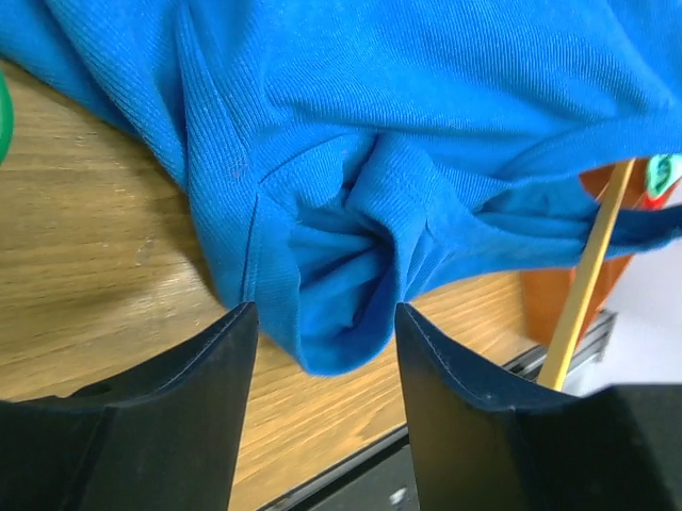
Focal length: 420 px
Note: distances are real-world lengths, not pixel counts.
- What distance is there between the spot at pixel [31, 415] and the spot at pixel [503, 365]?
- I'd say 18 in.
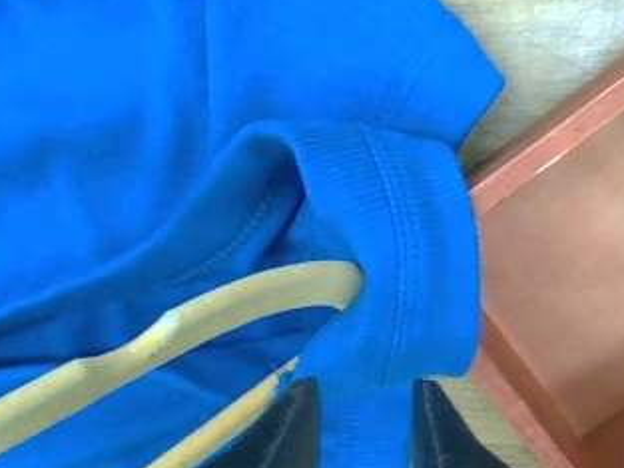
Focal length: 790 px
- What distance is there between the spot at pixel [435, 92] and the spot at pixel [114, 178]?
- I'd say 4 in.
